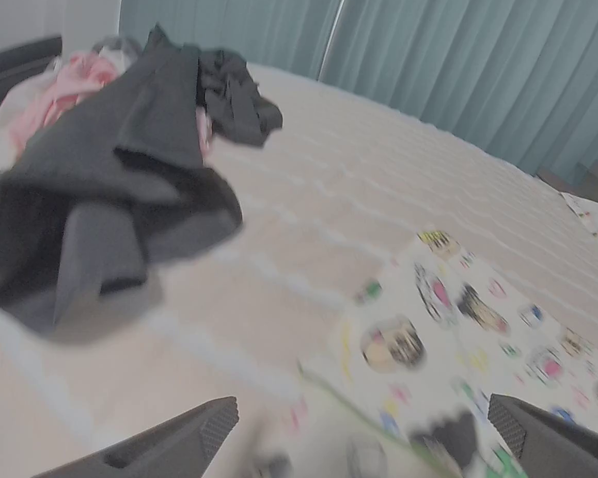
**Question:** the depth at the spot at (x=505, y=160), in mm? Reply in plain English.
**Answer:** The camera sees the spot at (x=505, y=160) at a depth of 1126 millimetres.

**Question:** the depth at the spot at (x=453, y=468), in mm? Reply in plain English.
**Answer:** The camera sees the spot at (x=453, y=468) at a depth of 100 millimetres.

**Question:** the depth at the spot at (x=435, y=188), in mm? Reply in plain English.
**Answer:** The camera sees the spot at (x=435, y=188) at a depth of 421 millimetres.

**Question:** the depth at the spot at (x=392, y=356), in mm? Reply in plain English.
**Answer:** The camera sees the spot at (x=392, y=356) at a depth of 161 millimetres.

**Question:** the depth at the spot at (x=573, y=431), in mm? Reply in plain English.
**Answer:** The camera sees the spot at (x=573, y=431) at a depth of 33 millimetres.

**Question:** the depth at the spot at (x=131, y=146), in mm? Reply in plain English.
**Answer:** The camera sees the spot at (x=131, y=146) at a depth of 204 millimetres.

